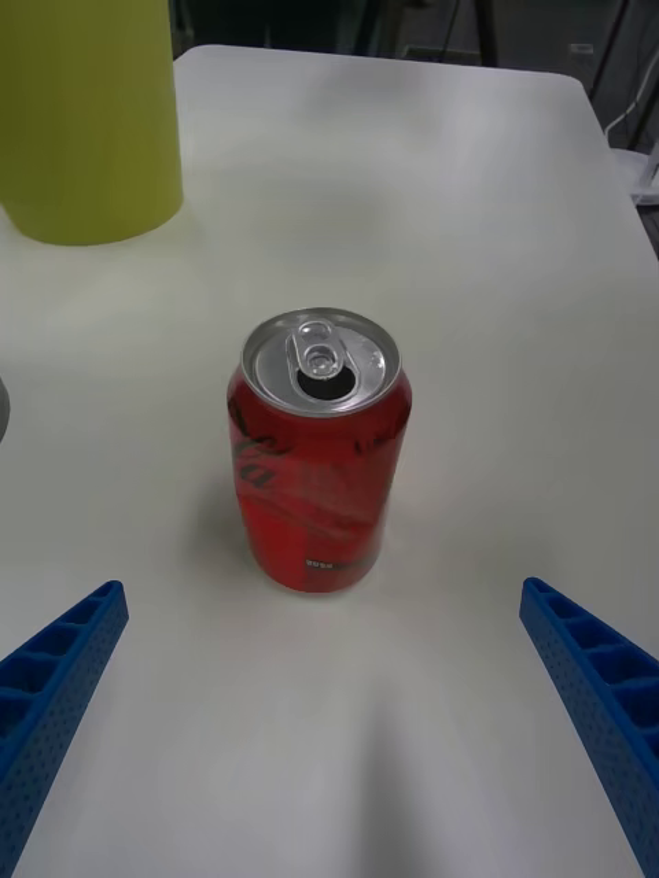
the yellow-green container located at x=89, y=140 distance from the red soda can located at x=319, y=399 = 35.2 centimeters.
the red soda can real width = 6.0 centimeters.
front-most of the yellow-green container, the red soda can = The red soda can.
